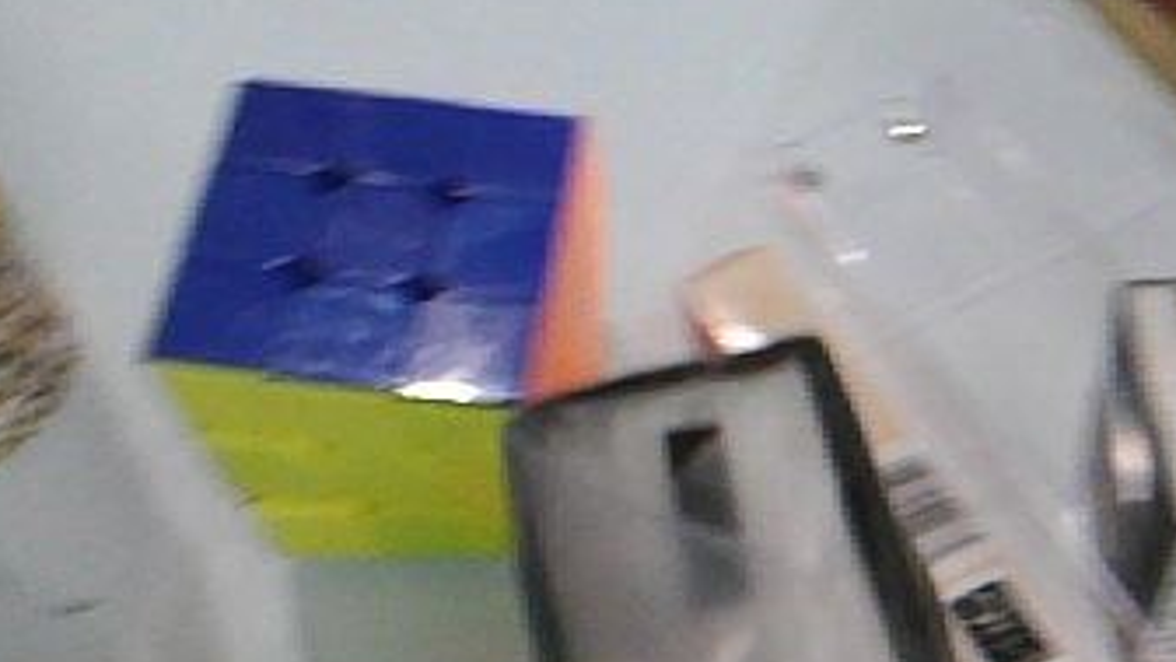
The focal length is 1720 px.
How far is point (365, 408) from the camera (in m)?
0.393
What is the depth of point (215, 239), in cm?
40.5
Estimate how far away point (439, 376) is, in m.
0.387
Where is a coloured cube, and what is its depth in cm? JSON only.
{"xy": [390, 274], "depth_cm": 40.0}
